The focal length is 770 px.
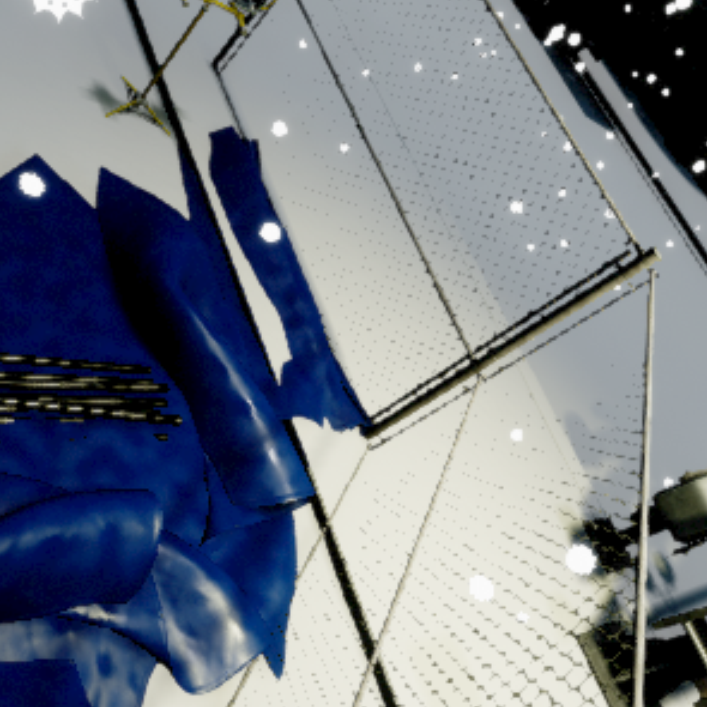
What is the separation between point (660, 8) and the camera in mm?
24424

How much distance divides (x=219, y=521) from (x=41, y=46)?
533 cm

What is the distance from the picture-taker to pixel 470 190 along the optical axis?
14.8 meters

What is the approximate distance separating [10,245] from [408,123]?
977cm

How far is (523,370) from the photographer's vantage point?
1139 centimetres

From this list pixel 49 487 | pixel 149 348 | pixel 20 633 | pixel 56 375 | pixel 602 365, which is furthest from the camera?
pixel 602 365

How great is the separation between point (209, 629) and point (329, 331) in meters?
3.96

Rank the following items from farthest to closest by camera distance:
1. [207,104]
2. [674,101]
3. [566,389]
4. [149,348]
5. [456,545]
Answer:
1. [674,101]
2. [566,389]
3. [207,104]
4. [456,545]
5. [149,348]

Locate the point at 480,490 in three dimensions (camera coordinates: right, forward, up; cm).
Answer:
(135, 890, -156)

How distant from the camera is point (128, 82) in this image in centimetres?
839

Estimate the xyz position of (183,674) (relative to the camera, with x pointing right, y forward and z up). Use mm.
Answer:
(-1164, 4953, -2191)

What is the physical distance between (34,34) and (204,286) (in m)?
3.38

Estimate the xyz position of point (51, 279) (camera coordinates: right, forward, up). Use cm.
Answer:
(-251, 606, 61)

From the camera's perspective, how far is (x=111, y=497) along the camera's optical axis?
4827 millimetres

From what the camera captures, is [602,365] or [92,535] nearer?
[92,535]

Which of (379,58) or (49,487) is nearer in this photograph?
(49,487)

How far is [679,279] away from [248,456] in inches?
740

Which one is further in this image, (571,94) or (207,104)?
(571,94)

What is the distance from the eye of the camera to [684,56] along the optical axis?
81.5 feet

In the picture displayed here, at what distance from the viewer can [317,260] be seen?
906 centimetres

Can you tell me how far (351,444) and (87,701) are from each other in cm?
383

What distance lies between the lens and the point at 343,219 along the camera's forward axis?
10.1m

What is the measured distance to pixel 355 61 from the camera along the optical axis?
530 inches
